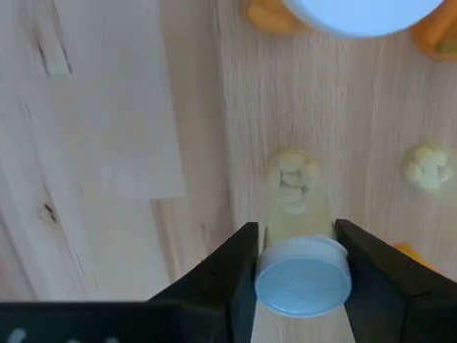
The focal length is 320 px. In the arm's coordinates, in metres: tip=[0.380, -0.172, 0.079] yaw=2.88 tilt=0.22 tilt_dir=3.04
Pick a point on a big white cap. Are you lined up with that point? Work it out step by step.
Big white cap: pixel (346, 18)
Going straight down, the gripper lands at: (295, 235)
Gap right in the picture ~ -0.002 m
Gap up in the picture ~ 0.062 m
Picture right, in the arm's axes = (cos(yaw), sin(yaw)) = (cos(2.88), sin(2.88)) = (-0.966, 0.259)
Picture up, in the arm's axes = (-sin(yaw), cos(yaw)) = (-0.259, -0.966)
Move = gap right * picture right + gap up * picture up = -0.002 * (-0.966, 0.259) + 0.062 * (-0.259, -0.966) = (-0.014, -0.060) m
Goal = tip + move = (0.380, -0.172) + (-0.014, -0.060) = (0.366, -0.232) m
Length of the move = sqrt((-0.014)**2 + (-0.060)**2) = 0.062 m
Lined up (within 0.02 m)? 0.062 >= 0.02, so no
